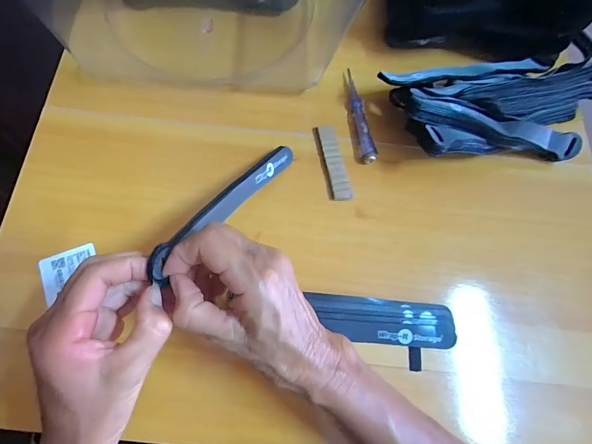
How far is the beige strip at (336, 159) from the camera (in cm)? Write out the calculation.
Edge pixels: (325, 125), (343, 200)
Physical size across the line of sight ≈ 8.1 cm
Apparent size = √((343 - 325)² + (200 - 125)²) = 77 px
Focal length ≈ 340 px
Depth = focal length · physical size / apparent size = 340 · 8.1 / 77 = 35.8 cm
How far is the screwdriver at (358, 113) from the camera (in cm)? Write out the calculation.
Edge pixels: (346, 69), (370, 163)
Physical size across the line of sight ≈ 10.7 cm
Apparent size = √((370 - 346)² + (163 - 69)²) = 97 px
Depth = focal length · physical size / apparent size = 340 · 10.7 / 97 = 37.5 cm
